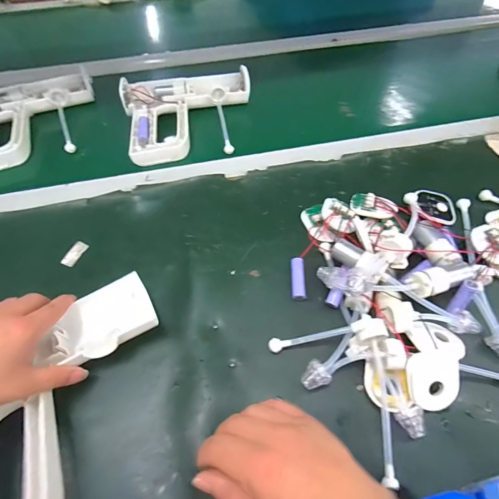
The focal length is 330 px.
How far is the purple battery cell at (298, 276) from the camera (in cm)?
38.3
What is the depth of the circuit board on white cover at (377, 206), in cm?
43.2
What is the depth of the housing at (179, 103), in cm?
53.5
